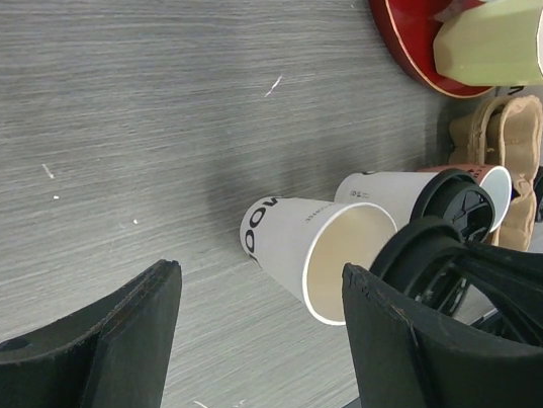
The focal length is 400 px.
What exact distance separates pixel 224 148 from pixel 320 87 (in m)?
0.110

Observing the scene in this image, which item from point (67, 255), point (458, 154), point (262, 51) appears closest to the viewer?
point (67, 255)

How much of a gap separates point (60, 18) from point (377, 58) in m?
0.283

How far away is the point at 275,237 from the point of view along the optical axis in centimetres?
28.7

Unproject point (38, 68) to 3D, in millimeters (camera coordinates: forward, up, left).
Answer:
(246, 84, 144)

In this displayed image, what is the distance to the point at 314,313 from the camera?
0.259 m

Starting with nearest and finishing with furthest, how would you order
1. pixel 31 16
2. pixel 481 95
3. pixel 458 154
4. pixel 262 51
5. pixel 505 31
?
pixel 31 16
pixel 262 51
pixel 505 31
pixel 458 154
pixel 481 95

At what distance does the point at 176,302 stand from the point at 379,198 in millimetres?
243

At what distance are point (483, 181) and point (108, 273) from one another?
1.137 ft

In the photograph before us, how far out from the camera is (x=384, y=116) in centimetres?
42.0

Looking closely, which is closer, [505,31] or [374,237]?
[374,237]

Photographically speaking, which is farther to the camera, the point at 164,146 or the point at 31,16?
the point at 164,146

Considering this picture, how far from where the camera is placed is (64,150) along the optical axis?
0.260 metres

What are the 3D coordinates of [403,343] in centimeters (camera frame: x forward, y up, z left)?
(8.2, -2.9, -2.8)

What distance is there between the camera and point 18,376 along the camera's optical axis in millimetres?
50

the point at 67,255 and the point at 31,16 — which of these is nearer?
the point at 31,16

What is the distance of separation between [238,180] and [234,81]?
0.261ft

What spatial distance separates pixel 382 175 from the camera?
1.204ft

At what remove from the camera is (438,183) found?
30.4 centimetres

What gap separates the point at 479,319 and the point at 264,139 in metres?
0.495

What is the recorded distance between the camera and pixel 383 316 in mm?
95

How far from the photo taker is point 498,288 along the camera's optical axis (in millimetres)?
202

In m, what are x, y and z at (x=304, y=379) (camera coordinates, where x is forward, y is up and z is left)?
(0.424, -0.190, -0.036)
